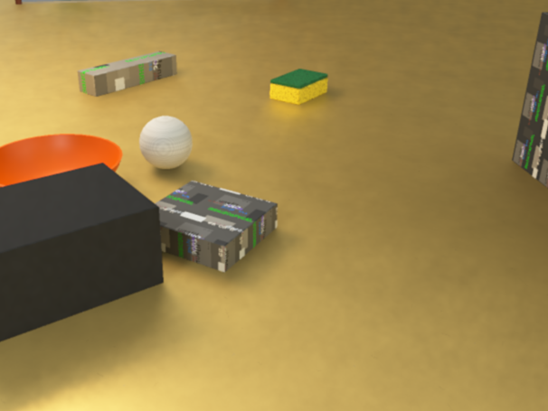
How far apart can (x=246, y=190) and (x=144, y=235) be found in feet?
0.759

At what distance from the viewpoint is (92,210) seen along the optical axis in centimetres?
53.9

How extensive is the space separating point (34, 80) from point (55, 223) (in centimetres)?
73.1

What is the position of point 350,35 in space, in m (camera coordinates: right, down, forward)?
(0.181, -0.405, 1.528)

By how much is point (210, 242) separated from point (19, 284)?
0.175 m

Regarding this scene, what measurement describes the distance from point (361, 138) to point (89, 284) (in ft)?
1.658

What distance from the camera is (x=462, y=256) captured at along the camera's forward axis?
640 millimetres

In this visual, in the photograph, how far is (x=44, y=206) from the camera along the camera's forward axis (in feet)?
1.780

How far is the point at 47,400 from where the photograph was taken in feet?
1.476

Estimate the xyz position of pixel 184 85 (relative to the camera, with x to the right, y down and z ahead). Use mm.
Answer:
(-160, -216, 1143)

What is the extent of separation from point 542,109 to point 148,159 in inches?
18.95

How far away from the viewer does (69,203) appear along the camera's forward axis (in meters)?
0.548

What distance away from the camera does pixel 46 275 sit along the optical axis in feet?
1.662

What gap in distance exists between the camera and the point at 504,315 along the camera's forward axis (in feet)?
1.824

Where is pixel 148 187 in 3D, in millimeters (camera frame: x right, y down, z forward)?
(-150, -22, 764)

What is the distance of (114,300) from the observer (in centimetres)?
55.7

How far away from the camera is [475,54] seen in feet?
4.519
